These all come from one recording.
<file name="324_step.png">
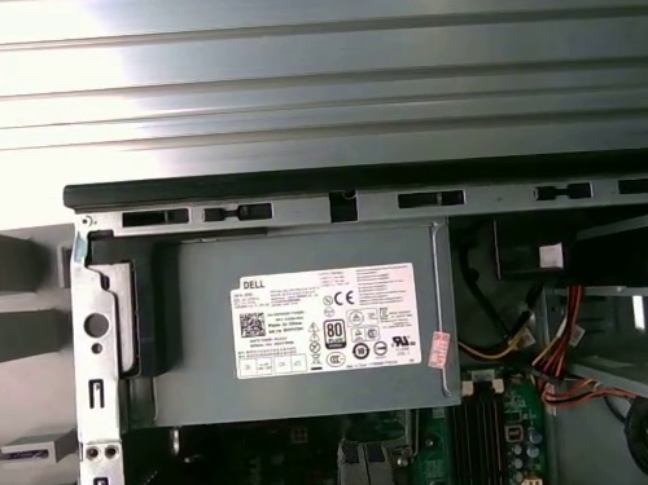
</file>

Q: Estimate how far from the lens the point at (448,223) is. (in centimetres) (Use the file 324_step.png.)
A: 21.8 centimeters
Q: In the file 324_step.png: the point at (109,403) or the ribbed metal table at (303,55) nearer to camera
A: the point at (109,403)
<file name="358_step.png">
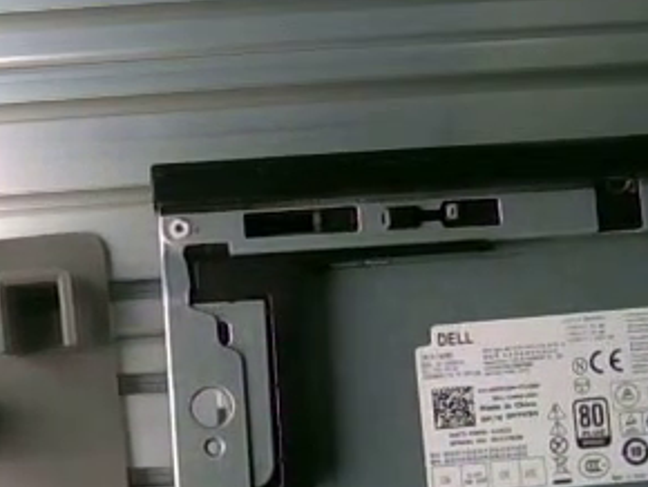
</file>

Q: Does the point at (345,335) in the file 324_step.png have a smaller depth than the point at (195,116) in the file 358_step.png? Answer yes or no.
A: yes
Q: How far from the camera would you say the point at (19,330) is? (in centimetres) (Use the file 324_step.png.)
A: 31.5 centimeters
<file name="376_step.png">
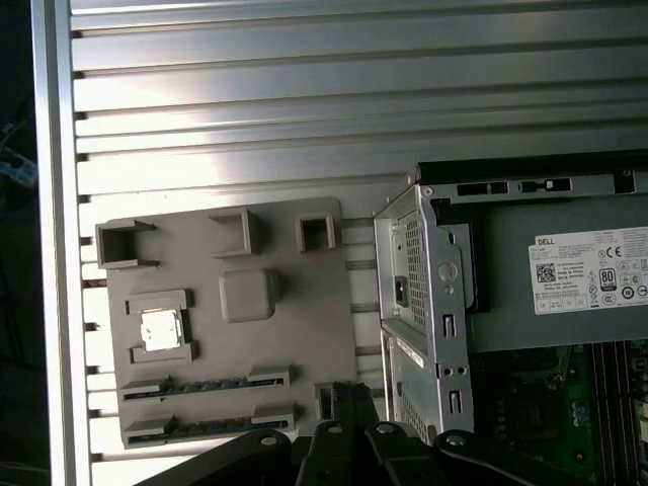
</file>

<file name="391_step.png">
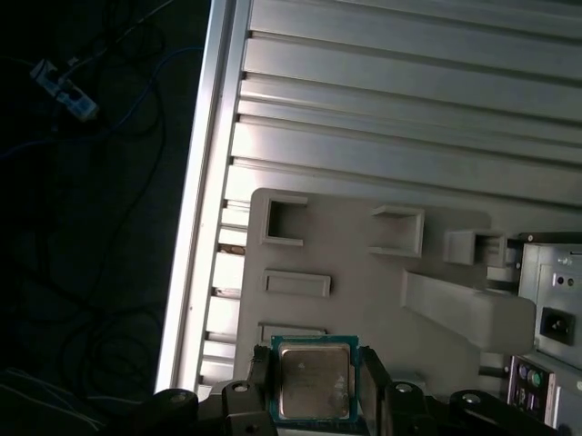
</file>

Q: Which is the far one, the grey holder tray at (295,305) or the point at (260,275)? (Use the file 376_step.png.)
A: the grey holder tray at (295,305)
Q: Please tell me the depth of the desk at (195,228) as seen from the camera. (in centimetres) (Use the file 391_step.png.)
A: 32.5 centimeters
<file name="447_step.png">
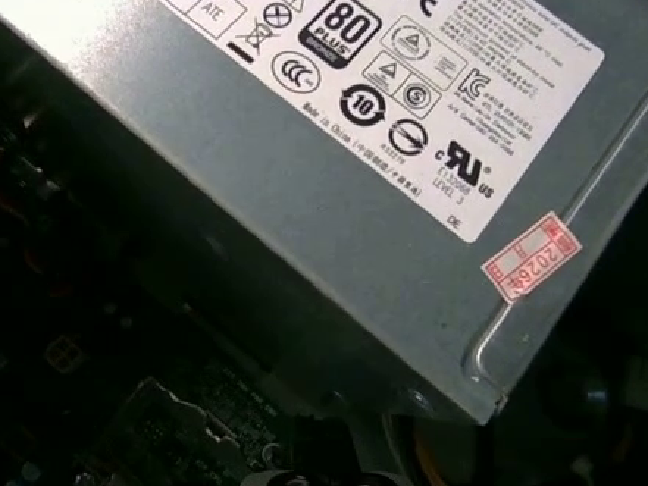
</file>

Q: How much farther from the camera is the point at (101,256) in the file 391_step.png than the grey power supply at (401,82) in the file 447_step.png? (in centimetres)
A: 104.7 centimeters
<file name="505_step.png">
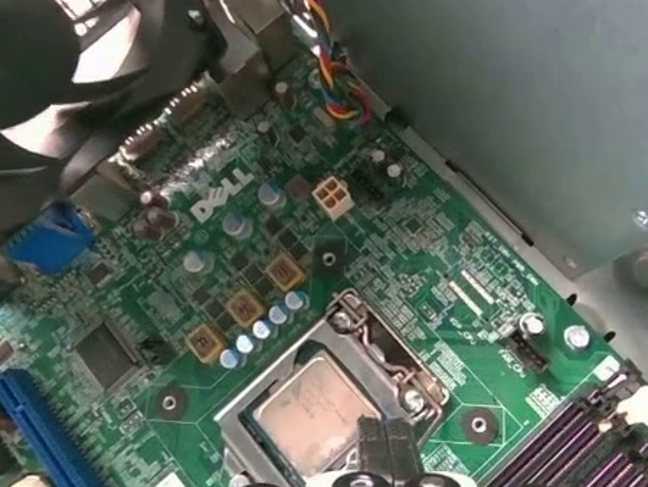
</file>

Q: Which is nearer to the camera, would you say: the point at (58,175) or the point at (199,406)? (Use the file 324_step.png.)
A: the point at (199,406)
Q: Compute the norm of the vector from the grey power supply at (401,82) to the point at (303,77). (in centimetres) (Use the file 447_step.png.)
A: 1.5 centimeters
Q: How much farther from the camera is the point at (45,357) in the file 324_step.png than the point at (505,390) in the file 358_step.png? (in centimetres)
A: 14.1 centimeters
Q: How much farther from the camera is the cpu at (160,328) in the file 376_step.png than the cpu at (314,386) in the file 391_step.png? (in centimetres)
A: 20.2 centimeters
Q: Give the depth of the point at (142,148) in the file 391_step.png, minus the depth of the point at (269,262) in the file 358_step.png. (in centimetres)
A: 94.7 centimeters
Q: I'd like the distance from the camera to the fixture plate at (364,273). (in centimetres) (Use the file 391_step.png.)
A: 31.9 centimeters
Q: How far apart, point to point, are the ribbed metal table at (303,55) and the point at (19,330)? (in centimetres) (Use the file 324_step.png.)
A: 27.2 centimeters
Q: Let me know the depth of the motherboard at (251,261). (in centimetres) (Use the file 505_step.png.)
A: 20.7 centimeters
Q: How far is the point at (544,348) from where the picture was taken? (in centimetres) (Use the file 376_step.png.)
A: 34.2 centimeters
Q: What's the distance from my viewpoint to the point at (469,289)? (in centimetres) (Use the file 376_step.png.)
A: 20.3 centimeters
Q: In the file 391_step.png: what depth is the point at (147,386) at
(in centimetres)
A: 113.9 centimeters
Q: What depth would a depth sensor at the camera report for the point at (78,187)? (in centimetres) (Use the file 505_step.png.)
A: 17.4 centimeters
